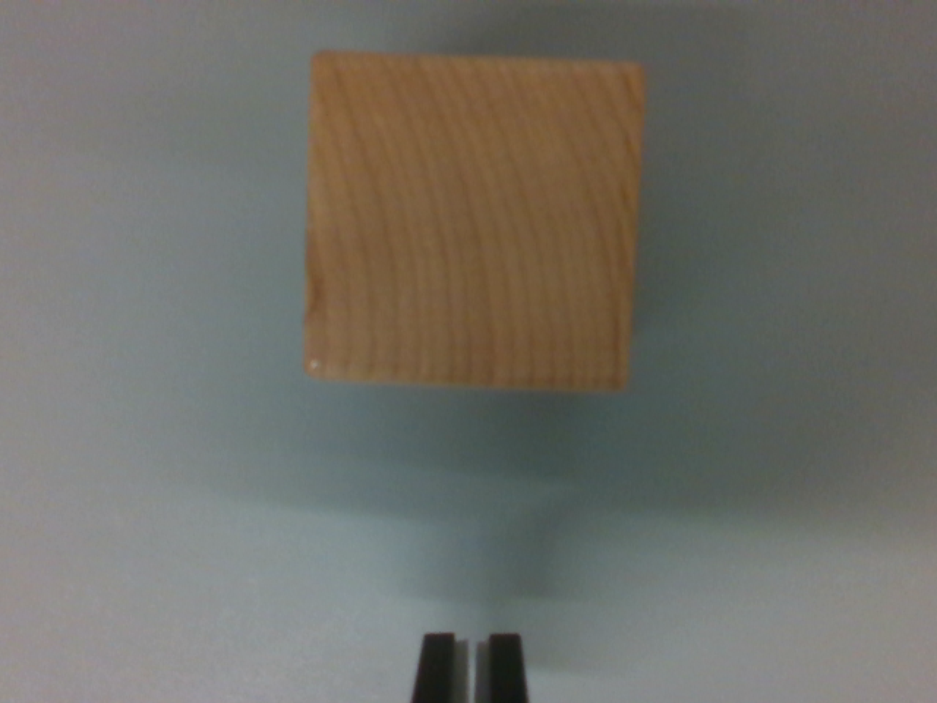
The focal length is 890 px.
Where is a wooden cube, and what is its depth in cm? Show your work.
Location: (473, 223)
Edge pixels: (308, 215), (634, 227)
Apparent span = √((634 − 308)² + (227 − 215)²) = 326 px
Actual span ≈ 4.4 cm
Distance from the camera = focal length × actual span ÷ apparent span = 890 × 4.4 ÷ 326 = 12.0 cm
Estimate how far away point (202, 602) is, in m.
0.17
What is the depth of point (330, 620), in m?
0.17
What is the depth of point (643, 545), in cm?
16.5
